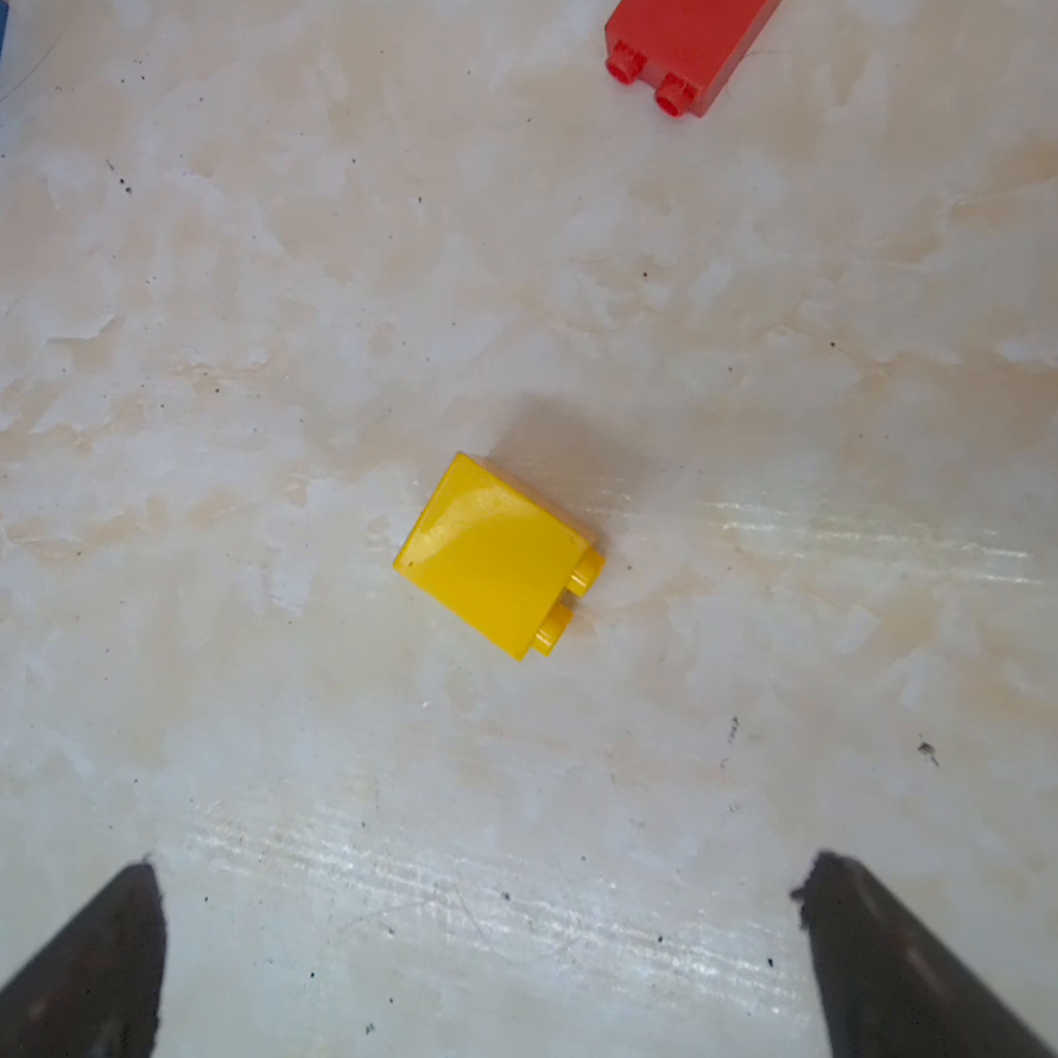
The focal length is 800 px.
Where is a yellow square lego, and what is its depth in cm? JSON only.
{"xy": [493, 555], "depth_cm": 19.1}
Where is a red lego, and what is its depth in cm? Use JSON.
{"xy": [691, 16], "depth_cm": 20.4}
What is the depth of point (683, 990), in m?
0.206
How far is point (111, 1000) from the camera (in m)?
0.081
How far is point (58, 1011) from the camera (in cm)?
7.2
